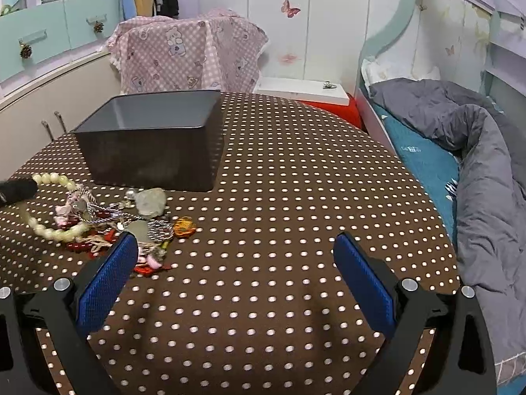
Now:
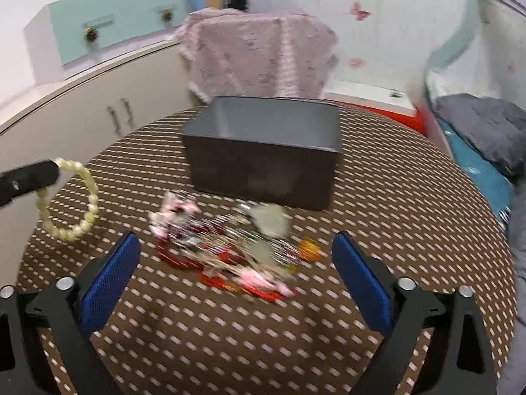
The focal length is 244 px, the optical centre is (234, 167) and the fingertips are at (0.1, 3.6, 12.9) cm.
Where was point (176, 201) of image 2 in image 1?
[76, 194]
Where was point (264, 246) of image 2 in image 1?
[143, 225]
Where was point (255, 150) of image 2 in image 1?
[135, 137]
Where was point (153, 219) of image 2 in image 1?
[57, 212]
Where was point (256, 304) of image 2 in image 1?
[132, 278]
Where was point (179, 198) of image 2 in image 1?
[79, 191]
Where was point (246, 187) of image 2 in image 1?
[136, 176]
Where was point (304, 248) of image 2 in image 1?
[178, 225]
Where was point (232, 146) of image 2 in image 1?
[117, 137]
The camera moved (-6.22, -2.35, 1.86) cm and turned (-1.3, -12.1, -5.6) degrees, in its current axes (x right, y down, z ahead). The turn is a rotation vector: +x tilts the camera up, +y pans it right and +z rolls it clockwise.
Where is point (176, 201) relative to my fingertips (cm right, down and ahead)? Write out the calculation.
Match in image 1: (76, 194)
Lens distortion: too large to triangulate
Depth by eye ≈ 22.6 cm
Right of the camera = (x − centre x) × depth ÷ focal length = (176 − 234) × 22.6 ÷ 244 = -5.4 cm
Down from the camera = (y − centre y) × depth ÷ focal length = (201 − 167) × 22.6 ÷ 244 = 3.1 cm
From the fingertips = (right, down, depth) − fingertips = (-5.4, 3.1, 22.6) − (0.1, 3.6, 12.9) = (-5.5, -0.5, 9.7) cm
Between the fingers? no
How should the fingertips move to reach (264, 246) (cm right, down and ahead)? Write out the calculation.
Match in image 1: (143, 225)
Lens distortion: too large to triangulate
Depth by eye ≈ 18.2 cm
Right of the camera ≈ 2.4 cm
Down from the camera ≈ 6.2 cm
From the fingertips = (right, down, depth) − fingertips = (2.4, 6.2, 18.2) − (0.1, 3.6, 12.9) = (2.3, 2.6, 5.3) cm
Between the fingers? no
